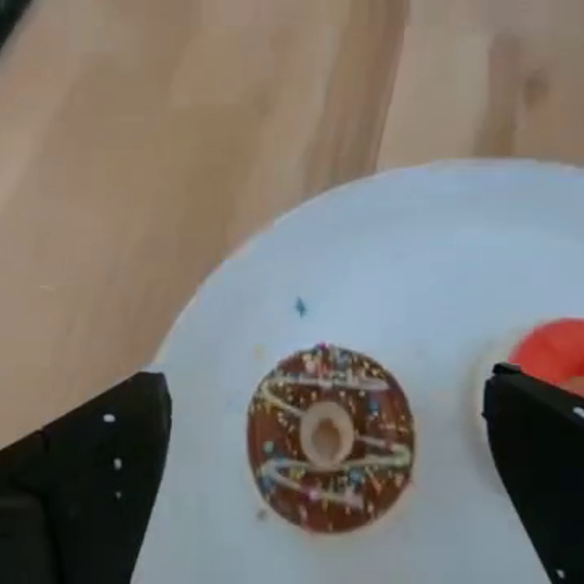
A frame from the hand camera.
Prompt: fingertips past the white plate seen at x=442, y=253 after moving the gripper 4 cm forward? Answer yes or no.
Response: No

Prompt: In the photo, is the red mini donut seen at x=575, y=347 right or left of the brown mini donut seen at x=330, y=435?
Response: right

Prompt: right or left: to end up in the horizontal centre of the frame, which way does the white plate seen at x=442, y=253 move?
Response: left

Prompt: Picture-wise, does getting the white plate seen at x=442, y=253 to the brown mini donut seen at x=330, y=435 require moving it down or up?
Response: down

Prompt: The red mini donut seen at x=575, y=347 stays where it is. Does the white plate seen at x=442, y=253 need to move up or down in the image to get there?
Response: down

